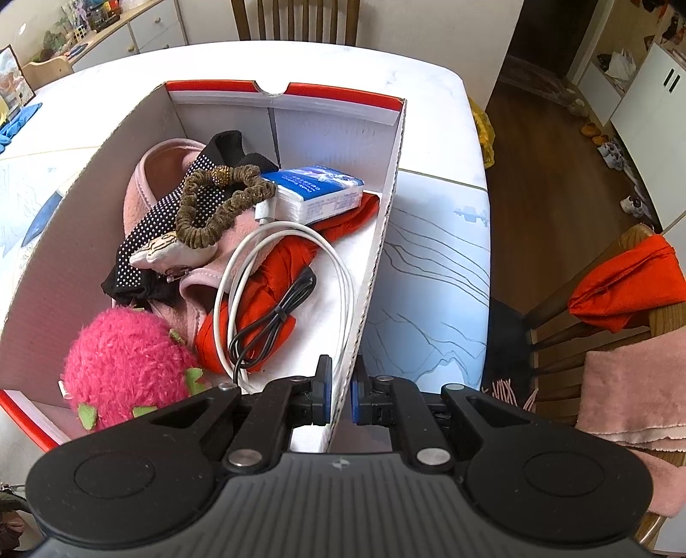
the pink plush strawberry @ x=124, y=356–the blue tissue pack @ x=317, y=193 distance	16 centimetres.
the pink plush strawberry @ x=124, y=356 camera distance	14 centimetres.
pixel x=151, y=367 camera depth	15 centimetres.
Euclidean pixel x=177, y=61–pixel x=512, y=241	122 centimetres.
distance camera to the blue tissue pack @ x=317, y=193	21 centimetres.
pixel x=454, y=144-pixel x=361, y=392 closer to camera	Pixel x=361, y=392.
